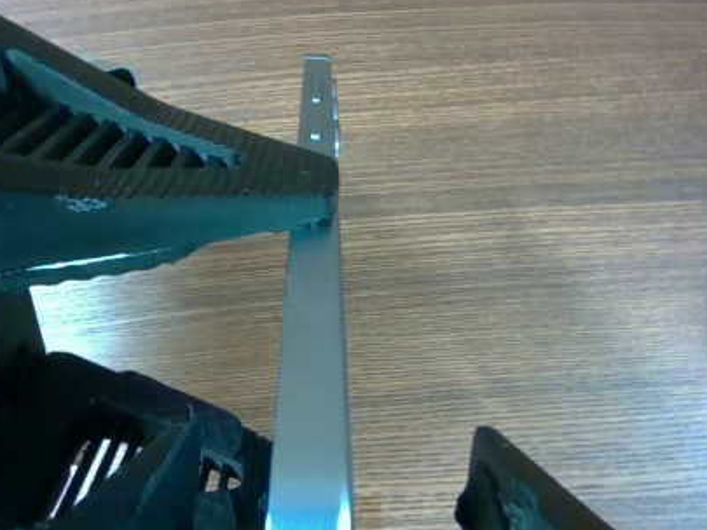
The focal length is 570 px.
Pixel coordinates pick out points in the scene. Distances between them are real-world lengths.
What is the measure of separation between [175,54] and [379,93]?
128 millimetres

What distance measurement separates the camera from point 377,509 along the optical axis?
0.923ft

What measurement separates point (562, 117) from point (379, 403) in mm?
197

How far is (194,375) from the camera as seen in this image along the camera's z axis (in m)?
0.29

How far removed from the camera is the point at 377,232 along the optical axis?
1.035 feet

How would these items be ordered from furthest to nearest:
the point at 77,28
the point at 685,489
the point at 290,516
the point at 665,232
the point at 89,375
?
the point at 77,28
the point at 665,232
the point at 685,489
the point at 89,375
the point at 290,516

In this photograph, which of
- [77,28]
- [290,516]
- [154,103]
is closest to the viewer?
[290,516]

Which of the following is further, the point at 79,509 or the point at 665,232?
the point at 665,232

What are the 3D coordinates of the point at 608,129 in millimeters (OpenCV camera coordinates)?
(149, -79, 333)

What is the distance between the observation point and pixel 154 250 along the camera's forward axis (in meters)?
0.08

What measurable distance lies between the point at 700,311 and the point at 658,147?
3.78 inches

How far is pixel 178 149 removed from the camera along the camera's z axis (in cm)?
9.3

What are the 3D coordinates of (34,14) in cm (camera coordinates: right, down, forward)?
(-20.3, -15.9, 34.5)

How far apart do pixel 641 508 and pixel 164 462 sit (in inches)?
11.05

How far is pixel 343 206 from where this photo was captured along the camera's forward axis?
318 millimetres

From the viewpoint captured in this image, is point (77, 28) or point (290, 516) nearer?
point (290, 516)

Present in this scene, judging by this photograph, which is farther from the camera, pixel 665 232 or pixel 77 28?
pixel 77 28

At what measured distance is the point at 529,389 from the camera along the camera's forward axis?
297 millimetres

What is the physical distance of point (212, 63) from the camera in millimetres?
339

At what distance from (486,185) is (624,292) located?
93 millimetres

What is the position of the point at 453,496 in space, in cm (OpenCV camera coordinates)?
(4.9, 11.4, 28.4)

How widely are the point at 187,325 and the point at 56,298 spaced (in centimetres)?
7.4

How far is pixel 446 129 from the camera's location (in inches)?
13.04
